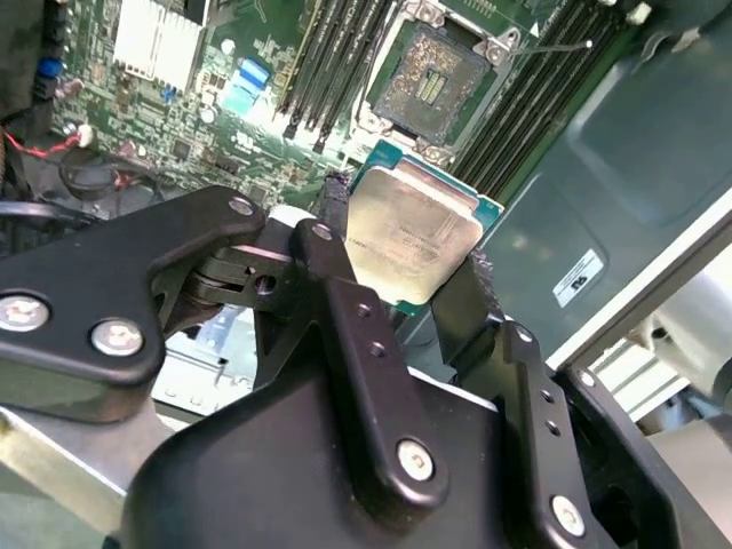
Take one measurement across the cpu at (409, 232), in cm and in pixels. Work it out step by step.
True size: about 4.2 cm
Edge pixels: (349, 196), (460, 263)
Size in pixels = sqrt((460 - 349)^2 + (263 - 196)^2) = 130 px
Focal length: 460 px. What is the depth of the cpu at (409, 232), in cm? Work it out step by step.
Distance = focal length * true size / size in pixels = 460 * 4.2 / 130 = 14.9 cm
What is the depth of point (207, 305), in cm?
10.1
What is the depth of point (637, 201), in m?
0.213
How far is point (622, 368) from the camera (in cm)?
44.9
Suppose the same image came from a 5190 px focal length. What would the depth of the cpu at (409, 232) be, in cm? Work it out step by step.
Distance = focal length * true size / size in pixels = 5190 * 4.2 / 130 = 167.7 cm
